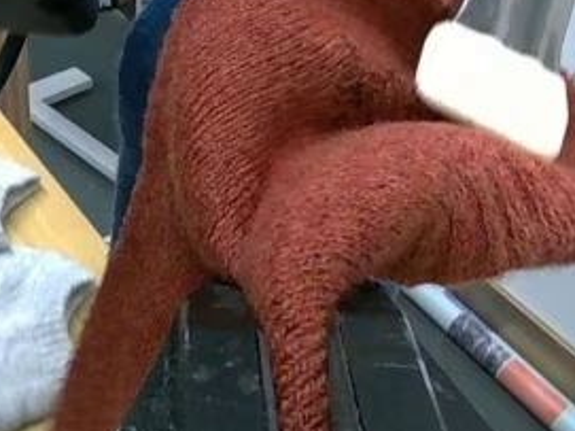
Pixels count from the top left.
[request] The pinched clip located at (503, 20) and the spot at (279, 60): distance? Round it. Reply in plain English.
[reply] I'd say 3 cm.
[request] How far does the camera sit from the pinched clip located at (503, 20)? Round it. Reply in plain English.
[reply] The pinched clip located at (503, 20) sits about 10 cm away.
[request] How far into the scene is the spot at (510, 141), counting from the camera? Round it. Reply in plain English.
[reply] I'd estimate 10 cm.
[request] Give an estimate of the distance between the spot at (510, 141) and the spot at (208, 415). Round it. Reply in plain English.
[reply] About 5 cm.
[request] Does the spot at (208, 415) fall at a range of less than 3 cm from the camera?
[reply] No
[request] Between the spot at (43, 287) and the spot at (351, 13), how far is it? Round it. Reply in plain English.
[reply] Around 25 cm.
